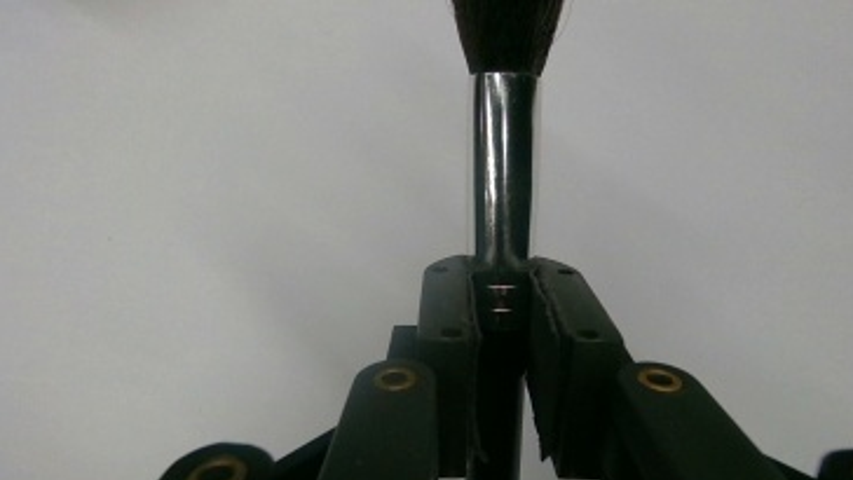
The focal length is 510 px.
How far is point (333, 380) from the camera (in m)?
0.168
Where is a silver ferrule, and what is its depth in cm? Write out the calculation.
Pixel: (505, 90)
Opposite edges: (505, 73), (505, 268)
Size in pixels = 268 − 73 = 195 px
Physical size ≈ 3.0 cm
Distance from the camera = focal length × physical size / size in pixels = 510 × 3.0 / 195 = 7.8 cm
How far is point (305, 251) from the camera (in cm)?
18.6
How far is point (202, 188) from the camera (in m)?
0.195
